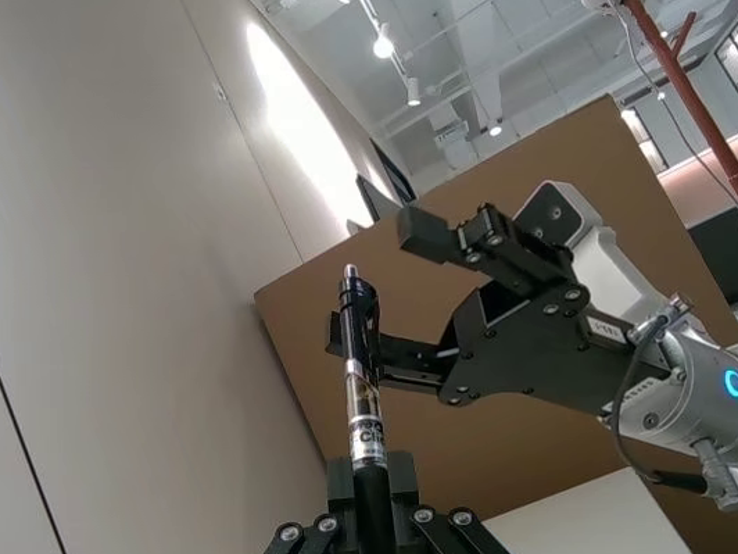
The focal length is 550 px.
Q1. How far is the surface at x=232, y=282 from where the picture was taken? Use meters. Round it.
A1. 1.01 meters.

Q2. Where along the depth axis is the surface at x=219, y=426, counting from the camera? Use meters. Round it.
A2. 0.77 meters.

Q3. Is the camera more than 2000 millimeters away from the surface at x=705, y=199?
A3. Yes.

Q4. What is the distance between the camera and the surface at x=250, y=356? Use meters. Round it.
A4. 0.94 meters.

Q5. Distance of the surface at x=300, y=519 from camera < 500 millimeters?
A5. No.

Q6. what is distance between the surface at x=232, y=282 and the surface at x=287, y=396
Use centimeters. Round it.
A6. 23 centimeters.

